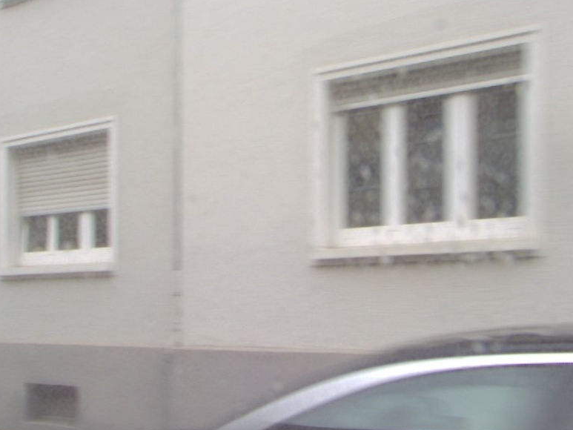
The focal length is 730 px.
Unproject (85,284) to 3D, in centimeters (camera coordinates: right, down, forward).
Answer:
(-218, 71, 776)

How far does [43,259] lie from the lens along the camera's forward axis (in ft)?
27.6

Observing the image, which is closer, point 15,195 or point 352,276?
point 352,276

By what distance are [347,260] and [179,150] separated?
2.14m

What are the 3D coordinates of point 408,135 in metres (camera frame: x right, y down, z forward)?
(0.99, -0.61, 6.15)

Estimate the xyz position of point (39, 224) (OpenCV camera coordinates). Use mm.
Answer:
(-3047, 106, 8903)

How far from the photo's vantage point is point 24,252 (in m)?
8.63

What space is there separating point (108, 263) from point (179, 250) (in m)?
1.32

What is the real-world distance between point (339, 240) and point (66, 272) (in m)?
3.25

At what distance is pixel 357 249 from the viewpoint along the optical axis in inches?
245

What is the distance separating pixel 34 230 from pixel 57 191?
0.79 m

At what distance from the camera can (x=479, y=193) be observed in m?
5.80

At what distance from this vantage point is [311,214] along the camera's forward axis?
20.6 feet

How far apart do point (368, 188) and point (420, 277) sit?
22.1 metres

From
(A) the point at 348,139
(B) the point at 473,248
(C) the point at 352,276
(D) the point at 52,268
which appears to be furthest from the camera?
(D) the point at 52,268

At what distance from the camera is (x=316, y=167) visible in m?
6.30

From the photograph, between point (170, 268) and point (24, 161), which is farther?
point (24, 161)

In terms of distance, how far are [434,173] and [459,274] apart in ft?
69.3

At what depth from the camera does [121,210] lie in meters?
7.61

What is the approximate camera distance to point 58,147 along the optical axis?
27.6 feet

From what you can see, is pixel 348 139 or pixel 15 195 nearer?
pixel 348 139

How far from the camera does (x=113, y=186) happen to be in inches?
304

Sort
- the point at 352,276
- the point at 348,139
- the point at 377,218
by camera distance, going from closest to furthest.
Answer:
the point at 352,276, the point at 348,139, the point at 377,218
